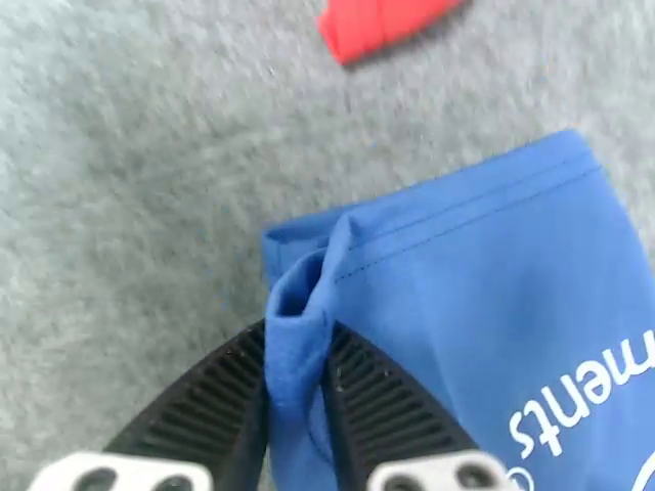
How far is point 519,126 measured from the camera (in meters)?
0.179

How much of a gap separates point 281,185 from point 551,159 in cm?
10.0

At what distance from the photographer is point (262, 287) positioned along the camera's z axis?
169 mm

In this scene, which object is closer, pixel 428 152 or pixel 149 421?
pixel 149 421

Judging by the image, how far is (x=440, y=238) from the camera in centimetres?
15.4

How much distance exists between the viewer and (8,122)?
154 mm

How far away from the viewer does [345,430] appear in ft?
0.290

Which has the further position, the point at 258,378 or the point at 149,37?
the point at 149,37

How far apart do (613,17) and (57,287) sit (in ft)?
0.757

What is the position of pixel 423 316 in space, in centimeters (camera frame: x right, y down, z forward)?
(2.8, 2.3, 15.0)

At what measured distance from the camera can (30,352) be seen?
0.158 m

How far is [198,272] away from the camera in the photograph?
0.543 feet

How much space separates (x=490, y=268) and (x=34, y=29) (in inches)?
6.82

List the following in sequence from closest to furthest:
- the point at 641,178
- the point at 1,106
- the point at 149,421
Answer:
the point at 149,421 < the point at 1,106 < the point at 641,178

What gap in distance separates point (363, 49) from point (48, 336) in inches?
5.72

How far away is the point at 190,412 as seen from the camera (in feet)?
0.294

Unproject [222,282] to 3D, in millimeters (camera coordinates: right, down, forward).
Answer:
(-42, 13, 167)

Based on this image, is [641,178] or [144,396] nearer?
[144,396]

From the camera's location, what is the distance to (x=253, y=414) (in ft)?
0.309

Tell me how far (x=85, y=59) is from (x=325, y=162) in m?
0.088

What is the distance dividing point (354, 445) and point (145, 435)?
0.037 meters

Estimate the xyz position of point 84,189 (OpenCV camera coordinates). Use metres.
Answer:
(-0.087, -0.019, 0.159)

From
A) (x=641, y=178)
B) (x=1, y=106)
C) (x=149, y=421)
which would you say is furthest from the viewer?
(x=641, y=178)
